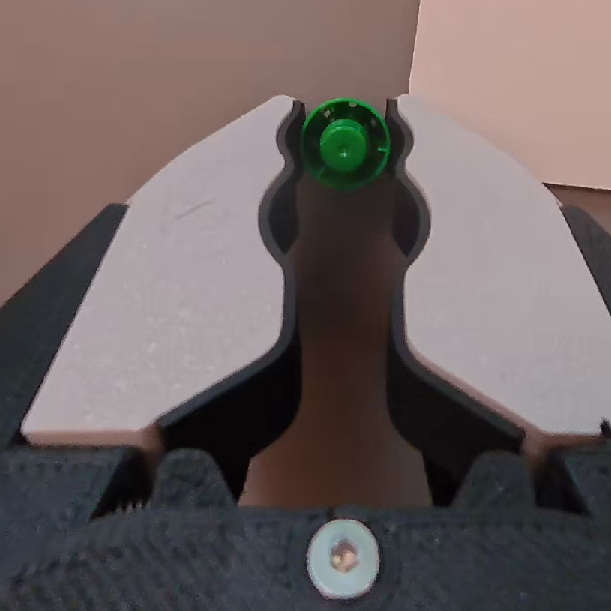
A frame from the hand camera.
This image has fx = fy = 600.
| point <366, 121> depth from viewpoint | 4.6 inches. |
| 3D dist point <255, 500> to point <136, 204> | 3.9 inches. |
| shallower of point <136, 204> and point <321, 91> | Point <136, 204>. |
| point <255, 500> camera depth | 6.8 inches. |
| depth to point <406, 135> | 4.2 inches. |
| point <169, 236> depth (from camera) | 3.6 inches. |
